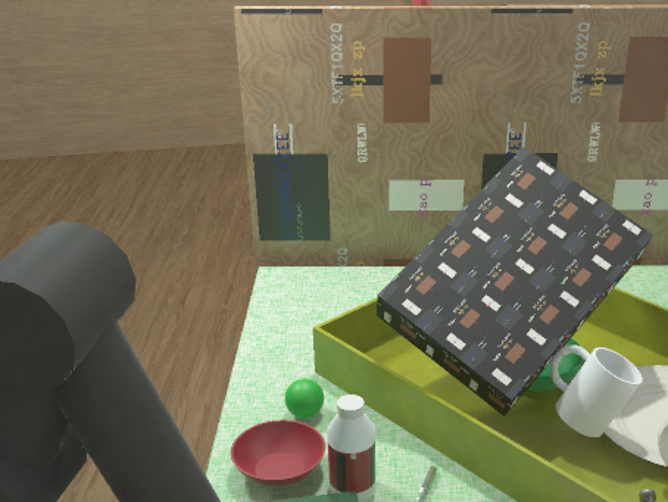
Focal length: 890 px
Looking at this photo, what's the depth of point (255, 476)?
=> 101.0 cm
What depth does the camera see the mug at pixel (595, 389) at?
=> 102.6 cm
How much distance separates the camera from point (551, 90)?
=> 143.1 cm
I'm trying to figure out if point (490, 200) or the bottle at pixel (352, 449) is closer to the camera. Which?
=> the bottle at pixel (352, 449)
